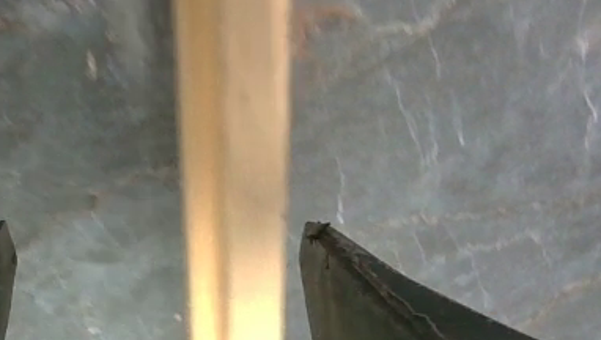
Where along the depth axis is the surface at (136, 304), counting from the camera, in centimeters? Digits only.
18.0
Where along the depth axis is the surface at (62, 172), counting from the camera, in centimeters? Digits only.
15.7
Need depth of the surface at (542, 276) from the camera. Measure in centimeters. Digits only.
23.3
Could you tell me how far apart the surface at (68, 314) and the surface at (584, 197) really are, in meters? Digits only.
0.157
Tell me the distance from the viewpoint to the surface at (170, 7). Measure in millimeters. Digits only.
153
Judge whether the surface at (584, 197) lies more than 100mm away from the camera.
yep
